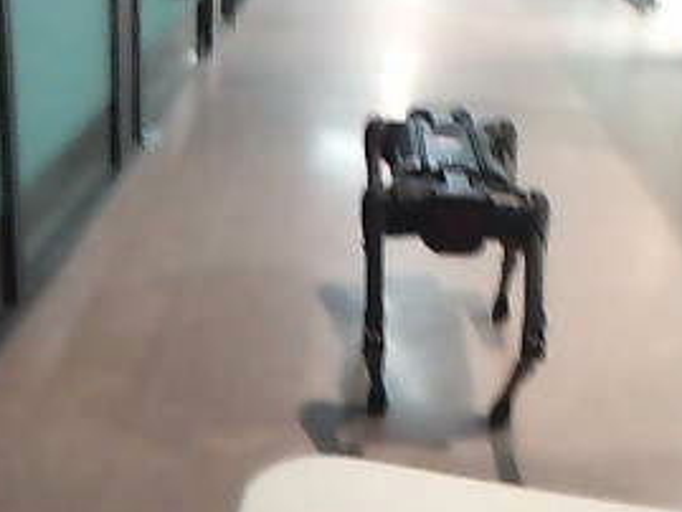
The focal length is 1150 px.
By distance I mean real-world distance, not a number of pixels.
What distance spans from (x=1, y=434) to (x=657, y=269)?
66.43 inches

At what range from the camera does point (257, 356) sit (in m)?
2.367

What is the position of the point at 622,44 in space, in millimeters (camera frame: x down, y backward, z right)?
(-1039, -5597, 1380)

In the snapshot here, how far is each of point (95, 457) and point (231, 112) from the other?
2.299m

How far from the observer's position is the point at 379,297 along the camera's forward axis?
1.973 meters

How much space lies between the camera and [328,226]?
3107mm

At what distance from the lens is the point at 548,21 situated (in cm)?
596.3

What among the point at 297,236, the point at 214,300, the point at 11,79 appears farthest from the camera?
the point at 297,236

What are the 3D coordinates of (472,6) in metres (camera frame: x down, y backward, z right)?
(-1.334, -6.103, 0.704)

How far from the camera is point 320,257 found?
288.6 cm

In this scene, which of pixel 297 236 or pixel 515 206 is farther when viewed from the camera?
pixel 297 236

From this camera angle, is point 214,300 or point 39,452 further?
point 214,300

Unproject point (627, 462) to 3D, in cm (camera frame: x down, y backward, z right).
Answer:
(36.8, -204.3, 51.0)

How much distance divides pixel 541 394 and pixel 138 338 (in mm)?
838

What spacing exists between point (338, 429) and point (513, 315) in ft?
2.169

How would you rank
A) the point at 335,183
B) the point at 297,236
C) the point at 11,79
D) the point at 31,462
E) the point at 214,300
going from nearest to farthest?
the point at 31,462 < the point at 11,79 < the point at 214,300 < the point at 297,236 < the point at 335,183

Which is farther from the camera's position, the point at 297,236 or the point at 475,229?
the point at 297,236

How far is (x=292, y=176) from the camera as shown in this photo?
11.468ft

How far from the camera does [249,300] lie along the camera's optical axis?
2628 mm

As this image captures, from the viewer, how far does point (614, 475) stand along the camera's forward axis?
2.004 metres

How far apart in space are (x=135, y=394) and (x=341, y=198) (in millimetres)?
1265

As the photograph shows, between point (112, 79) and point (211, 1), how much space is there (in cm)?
163.7

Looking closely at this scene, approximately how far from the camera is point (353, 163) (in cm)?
363.5
